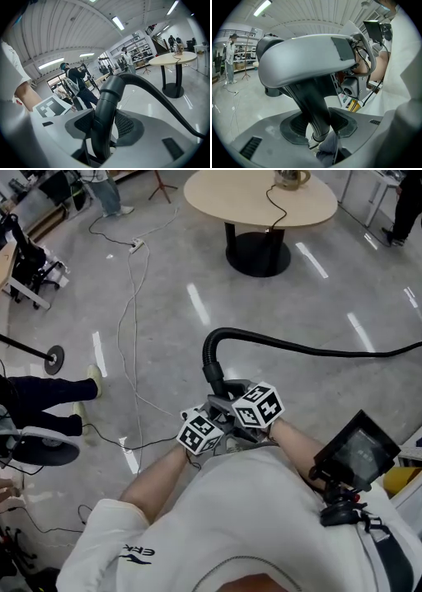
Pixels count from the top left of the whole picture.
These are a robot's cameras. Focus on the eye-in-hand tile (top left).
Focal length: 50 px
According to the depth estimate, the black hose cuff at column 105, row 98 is 0.3 ft from the camera.
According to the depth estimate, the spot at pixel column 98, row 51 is 12.4 ft from the camera.
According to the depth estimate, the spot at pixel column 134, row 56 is 9.8 ft from the camera.
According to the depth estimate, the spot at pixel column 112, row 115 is 0.3 ft from the camera.
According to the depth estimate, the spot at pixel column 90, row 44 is 8.2 ft from the camera.
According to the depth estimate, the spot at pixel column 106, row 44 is 11.1 ft from the camera.
